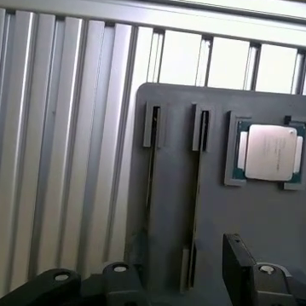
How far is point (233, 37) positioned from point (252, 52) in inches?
0.79

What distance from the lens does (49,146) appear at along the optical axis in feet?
0.91

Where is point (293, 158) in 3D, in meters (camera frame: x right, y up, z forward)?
(0.108, -0.004, 0.256)

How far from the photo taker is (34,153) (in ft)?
0.91

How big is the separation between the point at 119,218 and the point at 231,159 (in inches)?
4.07

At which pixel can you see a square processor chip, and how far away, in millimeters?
(268, 152), 255 millimeters

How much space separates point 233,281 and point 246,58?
200mm

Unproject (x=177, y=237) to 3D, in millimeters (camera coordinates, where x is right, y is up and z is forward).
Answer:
(19, -69, 274)

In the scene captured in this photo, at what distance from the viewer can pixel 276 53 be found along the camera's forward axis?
27.0cm

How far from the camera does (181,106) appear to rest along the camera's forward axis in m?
0.27

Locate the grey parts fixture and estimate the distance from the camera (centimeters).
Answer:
[286, 218], 27.3 centimeters

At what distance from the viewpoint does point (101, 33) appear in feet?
0.88

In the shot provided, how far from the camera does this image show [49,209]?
0.918 feet

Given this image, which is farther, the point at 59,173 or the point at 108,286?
the point at 59,173

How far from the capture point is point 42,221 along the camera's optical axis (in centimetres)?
28.1

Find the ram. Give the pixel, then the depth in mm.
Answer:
(193, 193), 272 mm

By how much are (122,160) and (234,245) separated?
0.519ft

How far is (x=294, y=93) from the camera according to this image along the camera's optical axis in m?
0.28
